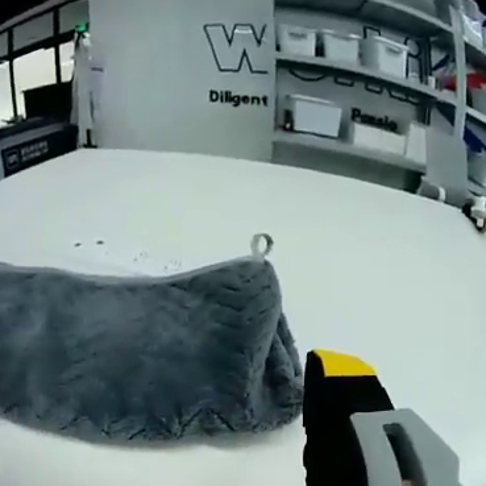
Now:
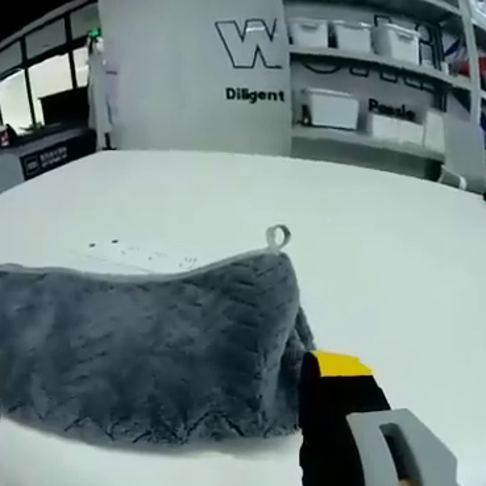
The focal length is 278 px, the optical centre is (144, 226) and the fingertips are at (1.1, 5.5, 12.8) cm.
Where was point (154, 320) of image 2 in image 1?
[144, 322]
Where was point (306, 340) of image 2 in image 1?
[287, 343]
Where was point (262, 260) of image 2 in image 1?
[247, 267]
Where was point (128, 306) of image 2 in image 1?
[118, 307]
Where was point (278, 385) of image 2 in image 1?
[263, 384]
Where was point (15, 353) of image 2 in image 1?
[9, 353]
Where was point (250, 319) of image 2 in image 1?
[237, 322]
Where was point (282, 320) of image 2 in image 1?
[266, 325]
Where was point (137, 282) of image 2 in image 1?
[125, 284]
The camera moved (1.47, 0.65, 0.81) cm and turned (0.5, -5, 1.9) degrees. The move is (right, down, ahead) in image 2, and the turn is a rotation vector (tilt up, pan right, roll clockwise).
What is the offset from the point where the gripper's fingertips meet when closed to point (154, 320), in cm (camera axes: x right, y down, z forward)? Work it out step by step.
Match in image 1: (144, 322)
Lens distortion: small
Corrected for the turn = (144, 322) rotated by (-0.5, 5, -1.9) degrees = (172, 325)
Disparity in x = 172 - 154 = 18 px
Pixels from centre = 172 - 144 = 28 px
Depth = (focal length * move right - pixels from centre * move ahead) / disparity = (278 * 1.47 - 28 * 0.81) / 18 = (408.66 - 22.68) / 18 = 385.98 / 18 = 21.4 cm
Right of the camera ≈ 0.8 cm
Down from the camera ≈ 7.5 cm
From the fingertips = (right, down, depth) - fingertips = (0.8, 7.5, 21.4) - (1.1, 5.5, 12.8) = (-0.3, 2.0, 8.6) cm
Between the fingers? no
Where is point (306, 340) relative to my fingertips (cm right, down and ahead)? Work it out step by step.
Match in image 1: (287, 343)
Lens distortion: too large to triangulate
Estimated depth ≈ 17.9 cm
Right of the camera ≈ 12.7 cm
Down from the camera ≈ 9.0 cm
From the fingertips = (right, down, depth) - fingertips = (12.7, 9.0, 17.9) - (1.1, 5.5, 12.8) = (11.6, 3.5, 5.1) cm
Between the fingers? no
